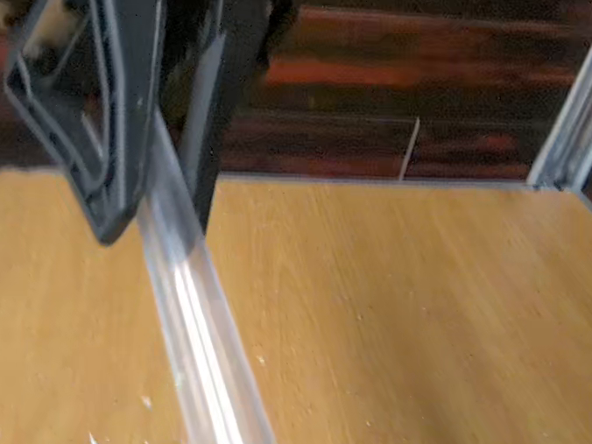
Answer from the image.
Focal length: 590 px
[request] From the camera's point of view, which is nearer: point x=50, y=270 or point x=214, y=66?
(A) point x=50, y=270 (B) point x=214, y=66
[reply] B
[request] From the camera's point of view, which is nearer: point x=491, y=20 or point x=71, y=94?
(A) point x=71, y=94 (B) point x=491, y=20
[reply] A
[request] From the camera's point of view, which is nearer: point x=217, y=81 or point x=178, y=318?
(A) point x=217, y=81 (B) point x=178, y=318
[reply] B
